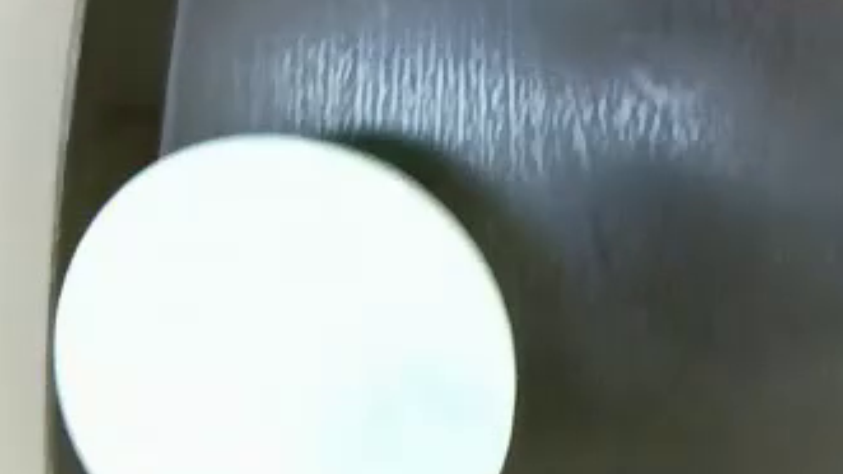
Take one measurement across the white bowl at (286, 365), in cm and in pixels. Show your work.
Physical span ≈ 11.3 cm
Edge pixels: (61, 286), (507, 444)
Span in pixels = √((507 − 61)² + (444 − 286)²) = 473 px
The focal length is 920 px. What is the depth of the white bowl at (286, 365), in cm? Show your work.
Distance from the camera = focal length × physical span ÷ span in pixels = 920 × 11.3 ÷ 473 = 22.0 cm
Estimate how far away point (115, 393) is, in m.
0.21
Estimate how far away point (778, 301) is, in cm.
24.4
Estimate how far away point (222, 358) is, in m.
0.21
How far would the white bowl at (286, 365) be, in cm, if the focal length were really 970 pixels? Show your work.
Distance from the camera = focal length × physical span ÷ span in pixels = 970 × 11.3 ÷ 473 = 23.2 cm
